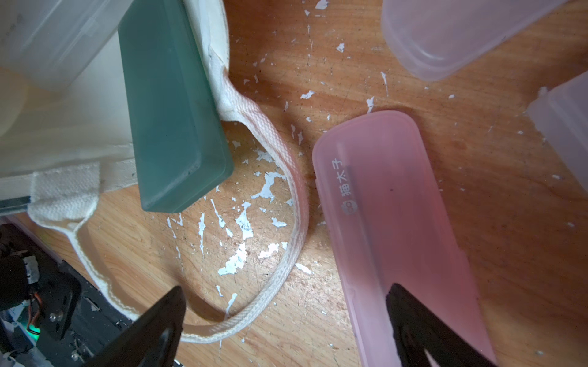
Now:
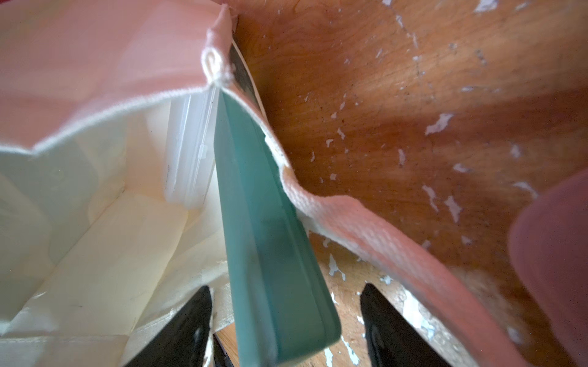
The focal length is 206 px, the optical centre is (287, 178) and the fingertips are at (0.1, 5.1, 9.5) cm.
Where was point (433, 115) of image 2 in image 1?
[306, 89]
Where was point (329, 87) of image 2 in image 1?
[257, 43]
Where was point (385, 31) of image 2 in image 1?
[300, 29]
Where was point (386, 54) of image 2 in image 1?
[297, 43]
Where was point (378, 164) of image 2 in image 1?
[273, 106]
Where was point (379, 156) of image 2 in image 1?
[274, 102]
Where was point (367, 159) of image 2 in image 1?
[267, 101]
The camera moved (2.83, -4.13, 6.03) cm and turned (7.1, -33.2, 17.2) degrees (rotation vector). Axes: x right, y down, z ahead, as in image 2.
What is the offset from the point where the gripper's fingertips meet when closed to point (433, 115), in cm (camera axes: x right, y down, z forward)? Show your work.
Same point in image 1: (306, 89)
Lens distortion: small, but non-square pixels can throw off triangulation
Estimated depth ≈ 9.6 cm
Right of the camera ≈ 6.8 cm
Down from the camera ≈ -2.7 cm
Offset = (right, down, depth) - fingertips = (6.8, -2.7, 9.6) - (0.1, 5.1, 9.5) = (6.7, -7.8, 0.1) cm
Between the fingers? no
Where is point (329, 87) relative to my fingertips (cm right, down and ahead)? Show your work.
Same point in image 1: (257, 43)
Lens distortion: small, but non-square pixels can throw off triangulation
Estimated depth ≈ 14.5 cm
Right of the camera ≈ 3.0 cm
Down from the camera ≈ -6.0 cm
Offset = (right, down, depth) - fingertips = (3.0, -6.0, 14.5) - (0.1, 5.1, 9.5) = (2.9, -11.1, 5.0) cm
Between the fingers? no
